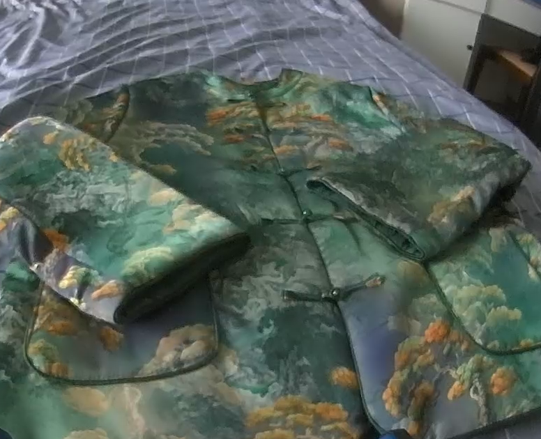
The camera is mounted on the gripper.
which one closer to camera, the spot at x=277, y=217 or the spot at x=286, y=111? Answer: The spot at x=277, y=217
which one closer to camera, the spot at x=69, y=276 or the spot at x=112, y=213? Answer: The spot at x=69, y=276
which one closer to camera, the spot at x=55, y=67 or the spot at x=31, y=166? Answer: The spot at x=31, y=166
